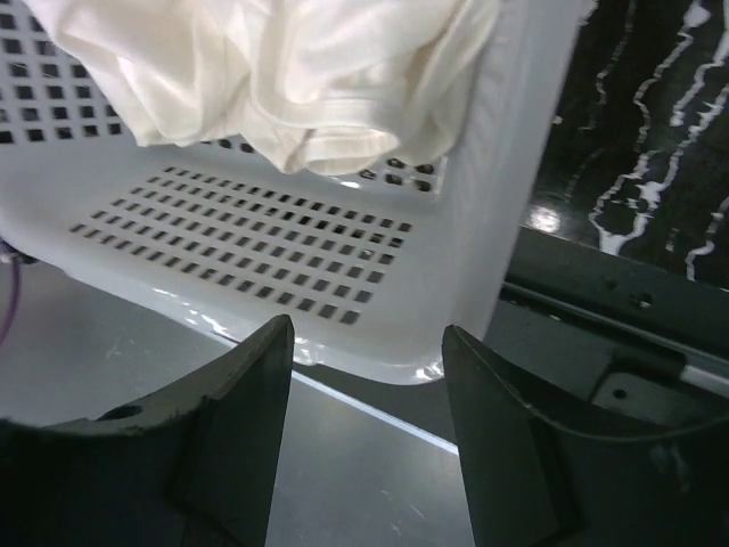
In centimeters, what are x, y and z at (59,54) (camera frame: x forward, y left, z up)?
(23.1, 16.2, 11.8)

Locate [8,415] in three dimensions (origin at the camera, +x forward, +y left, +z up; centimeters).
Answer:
(62.0, 50.7, -19.2)

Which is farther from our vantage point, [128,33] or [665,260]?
[665,260]

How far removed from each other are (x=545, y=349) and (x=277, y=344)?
0.18 m

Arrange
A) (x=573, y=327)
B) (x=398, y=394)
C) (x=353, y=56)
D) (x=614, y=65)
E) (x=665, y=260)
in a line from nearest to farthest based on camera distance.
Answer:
(x=353, y=56)
(x=614, y=65)
(x=665, y=260)
(x=573, y=327)
(x=398, y=394)

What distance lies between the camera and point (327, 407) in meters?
0.35

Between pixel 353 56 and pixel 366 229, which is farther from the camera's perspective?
pixel 366 229

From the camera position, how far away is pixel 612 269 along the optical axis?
0.23m

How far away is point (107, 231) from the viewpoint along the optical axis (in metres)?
0.22

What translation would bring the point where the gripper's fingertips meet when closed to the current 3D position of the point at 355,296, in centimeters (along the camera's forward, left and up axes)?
(4.2, 0.4, 1.2)

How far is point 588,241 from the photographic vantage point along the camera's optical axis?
0.22m

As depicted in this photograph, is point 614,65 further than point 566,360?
No

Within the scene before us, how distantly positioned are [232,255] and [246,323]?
0.04 meters

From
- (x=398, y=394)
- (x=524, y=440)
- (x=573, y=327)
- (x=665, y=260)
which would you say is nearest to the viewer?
(x=524, y=440)

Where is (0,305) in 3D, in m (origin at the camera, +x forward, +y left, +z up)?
(0.503, 0.421, -0.031)

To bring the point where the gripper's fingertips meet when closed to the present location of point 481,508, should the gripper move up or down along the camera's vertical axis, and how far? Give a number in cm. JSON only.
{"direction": "down", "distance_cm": 3.4}

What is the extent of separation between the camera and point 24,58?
0.724 feet

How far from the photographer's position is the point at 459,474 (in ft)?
1.05

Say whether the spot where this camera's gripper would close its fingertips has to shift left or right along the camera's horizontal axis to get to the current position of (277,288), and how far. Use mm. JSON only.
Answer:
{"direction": "left", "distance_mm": 38}

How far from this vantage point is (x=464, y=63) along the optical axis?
0.17 m

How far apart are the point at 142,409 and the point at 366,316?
0.11 meters

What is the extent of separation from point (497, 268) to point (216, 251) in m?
0.13

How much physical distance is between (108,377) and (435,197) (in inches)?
16.39

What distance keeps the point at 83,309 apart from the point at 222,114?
31.8 cm

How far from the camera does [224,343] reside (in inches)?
14.37

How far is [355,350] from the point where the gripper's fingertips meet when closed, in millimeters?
23

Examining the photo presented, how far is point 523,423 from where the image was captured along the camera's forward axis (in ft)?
0.24
